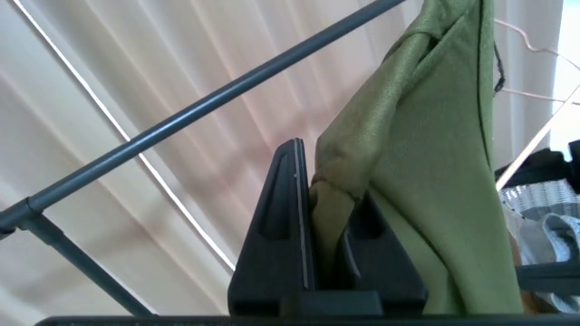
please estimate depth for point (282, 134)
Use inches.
30.2 in.
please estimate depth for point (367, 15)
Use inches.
15.5 in.
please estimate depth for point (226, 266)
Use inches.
32.5 in.
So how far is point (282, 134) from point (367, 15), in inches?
16.2 in.
